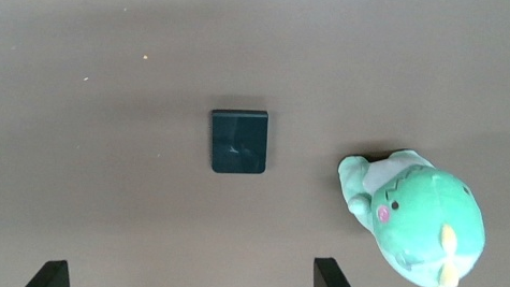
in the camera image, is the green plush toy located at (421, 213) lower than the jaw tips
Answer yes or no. No.
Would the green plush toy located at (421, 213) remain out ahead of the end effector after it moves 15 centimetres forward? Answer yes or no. Yes.
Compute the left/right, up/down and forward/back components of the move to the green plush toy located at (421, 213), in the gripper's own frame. Right: 203 millimetres, down: 58 millimetres, forward: 218 millimetres.
